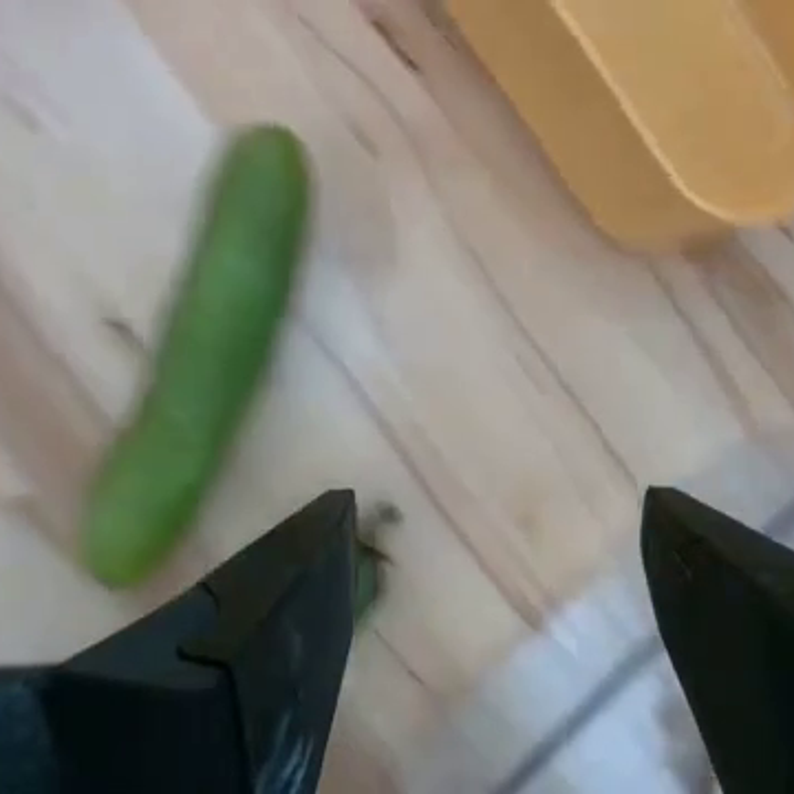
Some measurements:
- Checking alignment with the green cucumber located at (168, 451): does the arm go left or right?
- left
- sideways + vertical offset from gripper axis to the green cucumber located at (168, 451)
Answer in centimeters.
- 9.4 cm to the left, then 3.6 cm down
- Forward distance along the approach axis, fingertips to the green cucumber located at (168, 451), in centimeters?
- 10.6 cm
